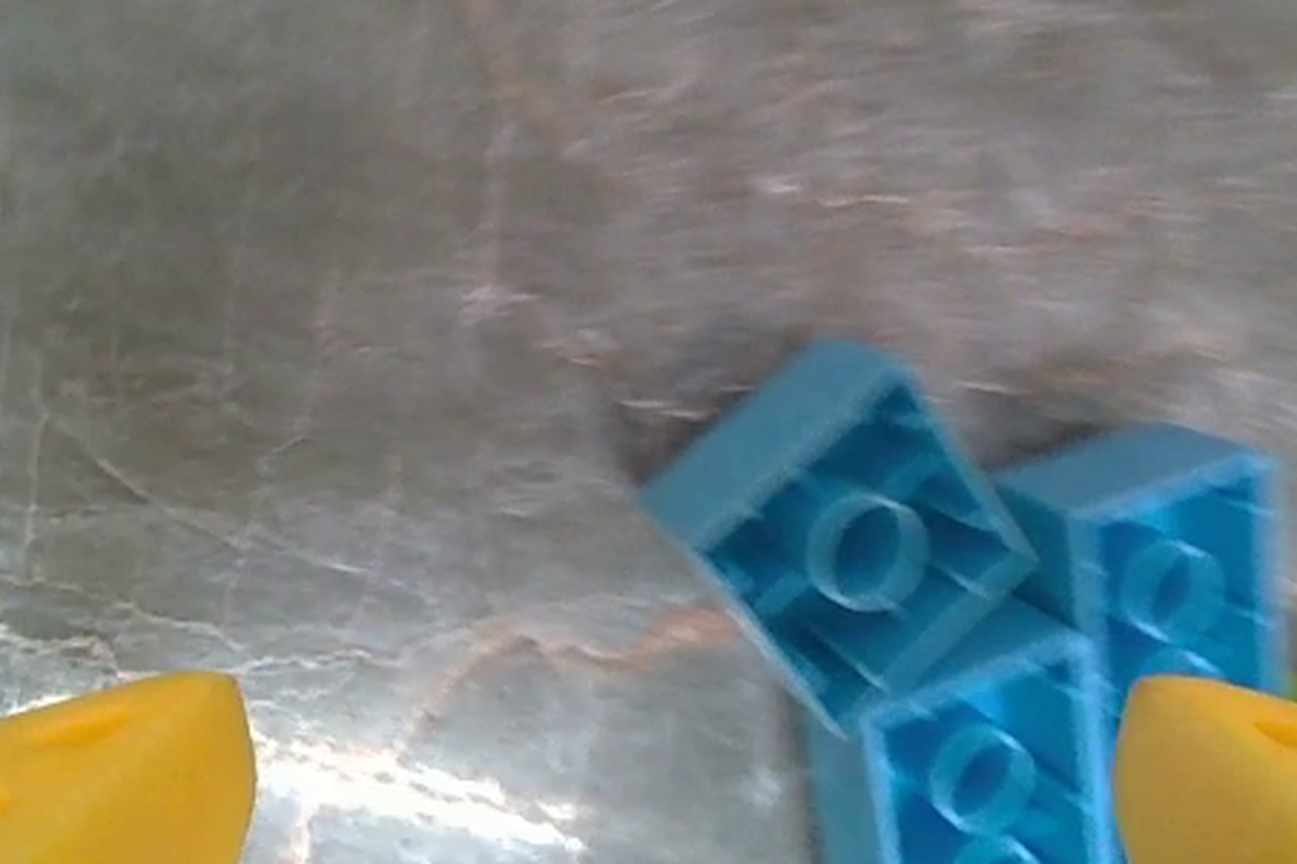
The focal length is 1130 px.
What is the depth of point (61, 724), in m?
0.080
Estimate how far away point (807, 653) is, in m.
0.134
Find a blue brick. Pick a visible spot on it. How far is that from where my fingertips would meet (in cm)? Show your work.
Where the fingertips would meet: at (680, 730), depth ≈ 9.4 cm
Blue brick: at (862, 546), depth ≈ 13.2 cm
Ahead = object depth − fingertip depth = 13.2 − 9.4 = 3.8 cm
Right of the fingertips ≈ 2.2 cm
Down from the fingertips ≈ -0.7 cm
Straight-line distance = √(ahead² + right² + down²) = √(3.8² + 2.2² + (-0.7)²) = 4.4 cm
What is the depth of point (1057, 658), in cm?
14.2
